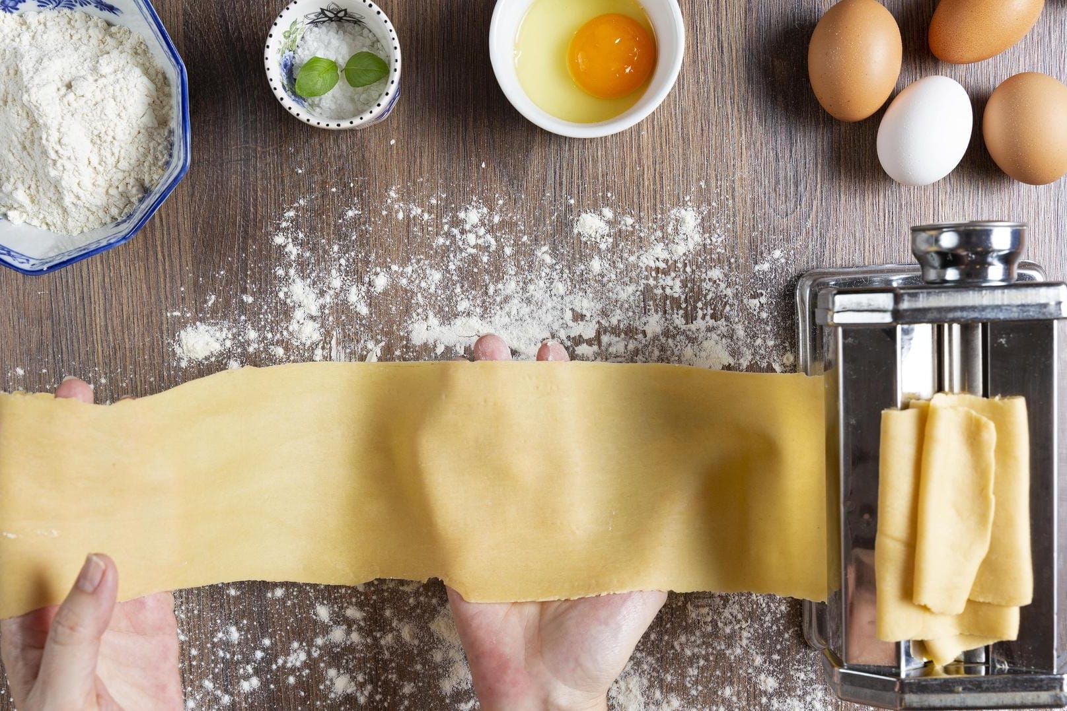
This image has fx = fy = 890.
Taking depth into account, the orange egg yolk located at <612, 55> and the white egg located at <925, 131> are 16.4 centimetres apart.
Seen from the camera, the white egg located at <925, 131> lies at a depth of 45.0 centimetres.
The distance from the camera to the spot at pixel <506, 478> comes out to 46.8 centimetres.
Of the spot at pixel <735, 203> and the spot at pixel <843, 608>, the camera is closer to the spot at pixel <843, 608>.
